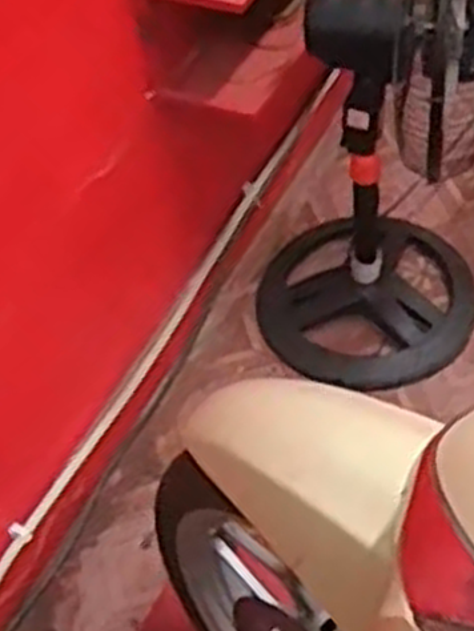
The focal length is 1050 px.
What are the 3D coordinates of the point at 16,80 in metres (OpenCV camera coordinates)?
(-0.254, -0.272, 1.209)

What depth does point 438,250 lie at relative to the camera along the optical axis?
1.832 metres

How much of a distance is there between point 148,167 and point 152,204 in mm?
67

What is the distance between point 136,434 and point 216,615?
1.638ft

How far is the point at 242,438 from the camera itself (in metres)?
0.942

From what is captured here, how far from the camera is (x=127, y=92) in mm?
1412

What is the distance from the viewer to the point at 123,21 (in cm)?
132.6

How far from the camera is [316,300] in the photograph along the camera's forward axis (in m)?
1.864

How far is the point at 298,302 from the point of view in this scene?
6.120 ft

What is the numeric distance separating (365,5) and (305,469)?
2.196 feet

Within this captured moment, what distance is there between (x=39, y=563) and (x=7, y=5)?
82.6cm

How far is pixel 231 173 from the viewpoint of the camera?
1772 mm

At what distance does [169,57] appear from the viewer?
148.8 cm

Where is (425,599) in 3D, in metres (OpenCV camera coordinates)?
(0.112, 0.167, 0.631)

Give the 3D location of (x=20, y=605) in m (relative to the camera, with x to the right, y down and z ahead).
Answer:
(-0.308, 0.412, 1.548)

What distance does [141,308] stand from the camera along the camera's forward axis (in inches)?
64.38

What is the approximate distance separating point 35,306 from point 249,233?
2.049ft
